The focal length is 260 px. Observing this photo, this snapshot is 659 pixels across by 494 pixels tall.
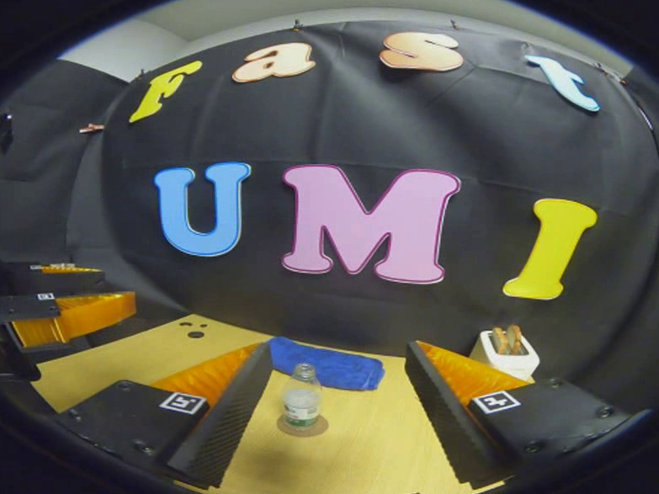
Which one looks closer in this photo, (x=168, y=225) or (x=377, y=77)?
(x=377, y=77)

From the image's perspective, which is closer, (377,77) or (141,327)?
(377,77)

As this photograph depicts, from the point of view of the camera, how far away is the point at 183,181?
2.199 feet

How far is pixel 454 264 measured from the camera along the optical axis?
0.592 meters

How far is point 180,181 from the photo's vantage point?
0.667 metres

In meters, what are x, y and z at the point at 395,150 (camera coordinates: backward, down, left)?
(-0.554, -0.265, -0.153)

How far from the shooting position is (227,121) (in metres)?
0.668

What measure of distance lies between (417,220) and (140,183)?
841mm

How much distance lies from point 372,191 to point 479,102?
1.359 ft

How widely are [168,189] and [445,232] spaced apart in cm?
81.1

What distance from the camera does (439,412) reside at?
74 millimetres

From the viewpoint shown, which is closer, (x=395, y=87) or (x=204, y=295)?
(x=395, y=87)

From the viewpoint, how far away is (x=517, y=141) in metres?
0.436

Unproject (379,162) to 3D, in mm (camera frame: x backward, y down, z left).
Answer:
(-574, -231, -119)

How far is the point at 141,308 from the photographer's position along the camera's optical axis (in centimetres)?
70.5

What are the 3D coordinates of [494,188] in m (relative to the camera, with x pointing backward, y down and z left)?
(-0.505, -0.170, -0.398)

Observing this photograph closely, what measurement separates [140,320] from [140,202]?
0.490 metres

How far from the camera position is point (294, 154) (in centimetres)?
63.3

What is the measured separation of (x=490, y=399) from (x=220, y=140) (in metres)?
0.870

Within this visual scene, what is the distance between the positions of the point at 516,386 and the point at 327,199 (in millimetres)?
603

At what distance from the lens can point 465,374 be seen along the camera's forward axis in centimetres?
9.0
